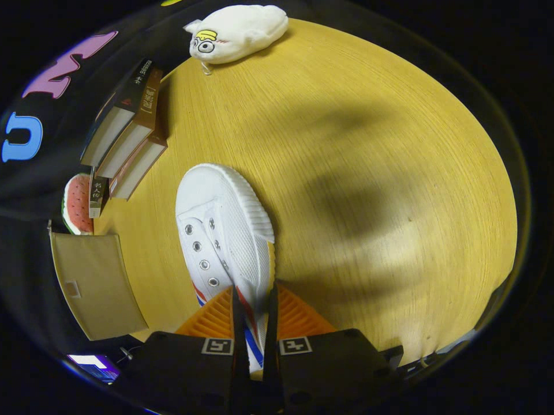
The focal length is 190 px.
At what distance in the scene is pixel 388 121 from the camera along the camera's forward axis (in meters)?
0.138

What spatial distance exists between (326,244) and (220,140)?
18.1cm

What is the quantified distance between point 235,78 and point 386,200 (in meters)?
0.279

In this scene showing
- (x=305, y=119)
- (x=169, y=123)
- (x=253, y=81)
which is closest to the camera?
(x=305, y=119)

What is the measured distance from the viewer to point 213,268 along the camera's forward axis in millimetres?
141

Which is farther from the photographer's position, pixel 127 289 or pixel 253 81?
pixel 127 289

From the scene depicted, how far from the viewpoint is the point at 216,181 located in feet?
0.485

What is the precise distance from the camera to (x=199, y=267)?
0.482ft

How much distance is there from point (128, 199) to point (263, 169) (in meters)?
0.312

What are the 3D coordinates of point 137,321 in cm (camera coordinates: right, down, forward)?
(-29.7, 28.9, 25.2)

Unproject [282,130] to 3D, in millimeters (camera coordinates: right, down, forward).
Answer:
(7, -91, 180)

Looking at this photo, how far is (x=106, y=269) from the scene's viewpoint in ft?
0.822

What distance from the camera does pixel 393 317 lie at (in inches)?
4.60

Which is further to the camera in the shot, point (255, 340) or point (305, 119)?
point (305, 119)

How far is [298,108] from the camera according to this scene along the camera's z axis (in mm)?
176

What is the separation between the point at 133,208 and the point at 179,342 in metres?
0.342

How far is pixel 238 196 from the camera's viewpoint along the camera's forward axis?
140mm

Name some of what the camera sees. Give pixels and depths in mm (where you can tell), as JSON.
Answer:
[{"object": "beige flat-sided box", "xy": [98, 282]}, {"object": "white canvas lace-up shoe", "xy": [225, 230]}, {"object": "round yellow wood-grain tabletop", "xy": [372, 173], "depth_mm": 143}]
